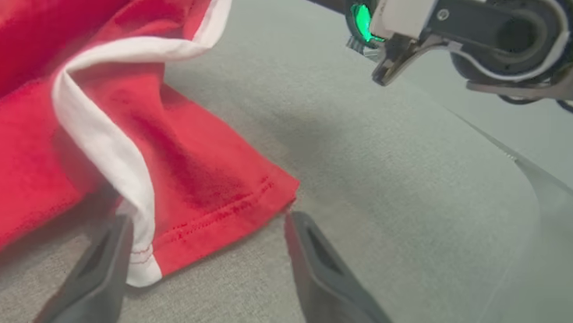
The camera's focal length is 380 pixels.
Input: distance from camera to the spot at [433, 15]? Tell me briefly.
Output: I'd estimate 183 mm.
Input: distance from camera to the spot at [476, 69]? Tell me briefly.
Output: I'd estimate 197 mm.
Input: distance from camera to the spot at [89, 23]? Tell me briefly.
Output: I'd estimate 180 mm.
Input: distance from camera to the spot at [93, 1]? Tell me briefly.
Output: I'd estimate 174 mm.
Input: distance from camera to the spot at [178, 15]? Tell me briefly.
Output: I'd estimate 190 mm.
